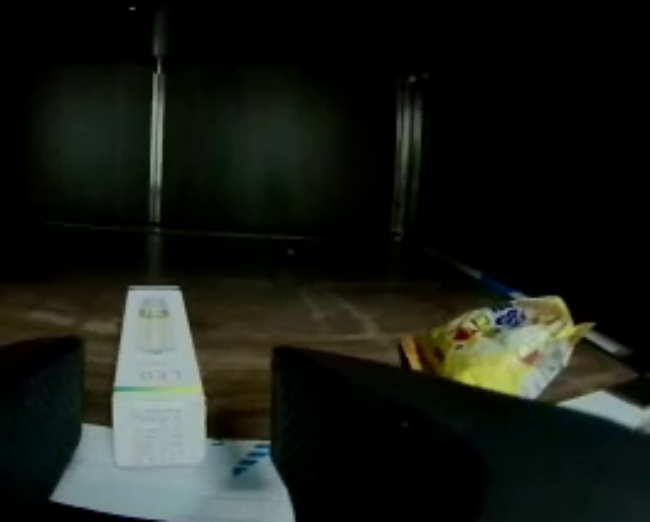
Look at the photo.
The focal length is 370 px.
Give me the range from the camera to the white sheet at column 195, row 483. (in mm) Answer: Estimated at 125 mm.
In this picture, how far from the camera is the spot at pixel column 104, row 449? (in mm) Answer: 123 mm, roughly.
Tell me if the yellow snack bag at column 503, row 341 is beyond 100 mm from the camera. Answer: yes
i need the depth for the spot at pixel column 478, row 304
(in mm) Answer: The spot at pixel column 478, row 304 sits about 324 mm away.
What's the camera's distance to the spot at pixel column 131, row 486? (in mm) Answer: It's 119 mm away.
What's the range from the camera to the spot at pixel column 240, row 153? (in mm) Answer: It's 479 mm away.
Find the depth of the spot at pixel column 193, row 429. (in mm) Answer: Around 123 mm.
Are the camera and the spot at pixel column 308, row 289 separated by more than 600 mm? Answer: no
